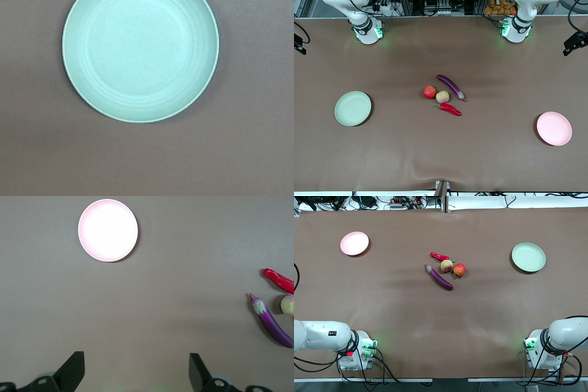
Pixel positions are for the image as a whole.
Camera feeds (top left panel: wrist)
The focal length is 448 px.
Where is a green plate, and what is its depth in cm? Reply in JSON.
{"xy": [139, 43], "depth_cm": 65.4}
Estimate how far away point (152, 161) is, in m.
0.684
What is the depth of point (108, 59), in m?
0.657
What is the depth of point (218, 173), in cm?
68.4
